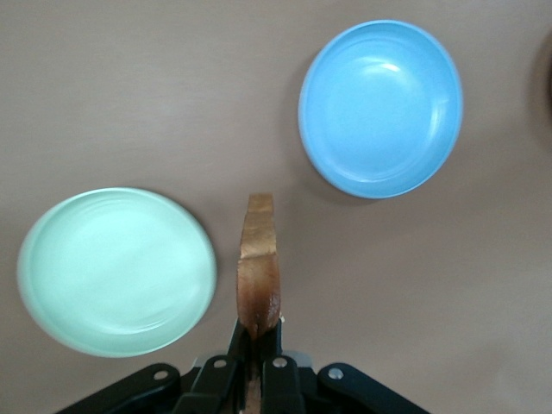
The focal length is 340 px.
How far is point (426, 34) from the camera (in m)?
0.372
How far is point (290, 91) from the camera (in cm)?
38.1
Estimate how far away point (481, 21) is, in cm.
39.9
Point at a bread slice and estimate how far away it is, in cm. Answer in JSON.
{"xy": [259, 277], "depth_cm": 13.4}
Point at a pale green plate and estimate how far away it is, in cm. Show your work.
Position in the image: (52, 292)
Opposite edges: (17, 272), (216, 272)
Span in pixels = 216 - 17 = 199 px
True span ≈ 21.1 cm
Depth = focal length × true span / span in pixels = 340 × 21.1 / 199 = 36.1 cm
